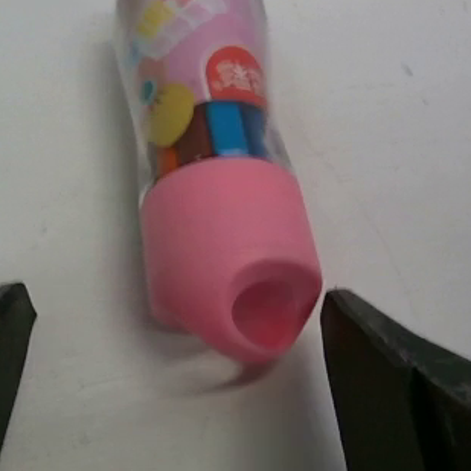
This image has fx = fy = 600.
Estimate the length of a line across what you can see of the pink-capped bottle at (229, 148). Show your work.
Actual span ≈ 3.7 cm
Edges: (138, 160), (280, 142)
Apparent span = √((280 - 138)² + (160 - 142)²) = 143 px
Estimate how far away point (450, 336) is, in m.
0.17
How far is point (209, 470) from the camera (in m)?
0.14
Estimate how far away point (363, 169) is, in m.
0.21
